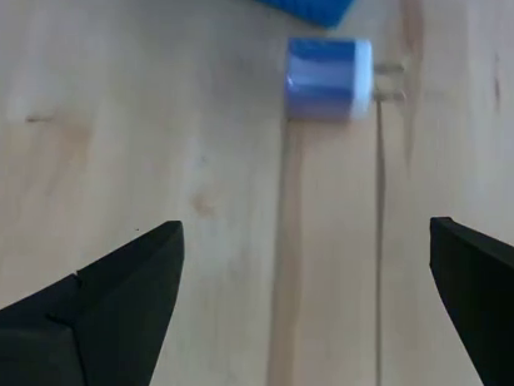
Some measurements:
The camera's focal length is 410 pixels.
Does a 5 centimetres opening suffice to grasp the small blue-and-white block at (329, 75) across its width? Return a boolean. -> true
